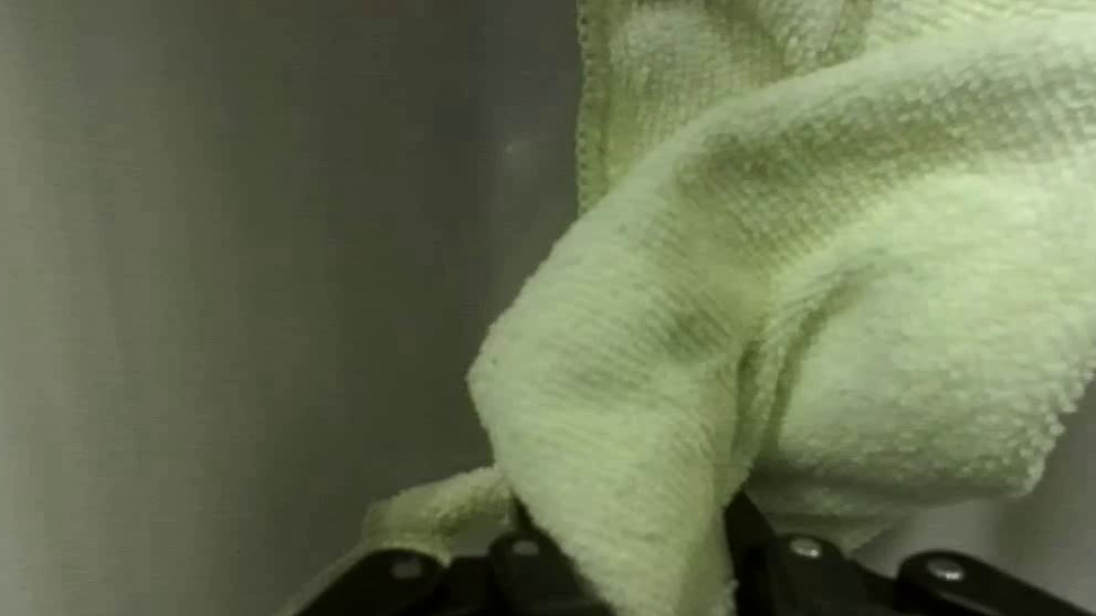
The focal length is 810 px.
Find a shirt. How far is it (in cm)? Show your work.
Location: (909, 364)
Opposite edges: (579, 214), (1076, 404)
Size in pixels = √((1076 - 579)² + (404 - 214)²) = 532 px
Physical size ≈ 7.9 cm
Distance = focal length · physical size / size in pixels = 810 · 7.9 / 532 = 12.0 cm
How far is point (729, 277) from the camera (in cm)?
13.2
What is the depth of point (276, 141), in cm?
15.4
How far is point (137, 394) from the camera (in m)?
0.170
